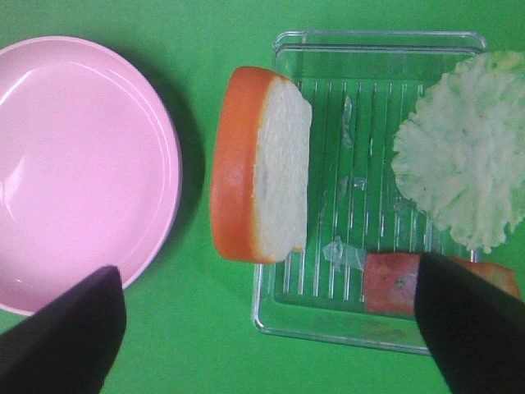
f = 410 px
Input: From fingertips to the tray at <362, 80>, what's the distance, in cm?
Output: 22.4 cm in a straight line.
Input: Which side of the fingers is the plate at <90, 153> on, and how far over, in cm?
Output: Approximately 13.1 cm to the left.
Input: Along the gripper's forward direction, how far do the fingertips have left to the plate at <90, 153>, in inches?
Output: 8.3 in from the fingertips.
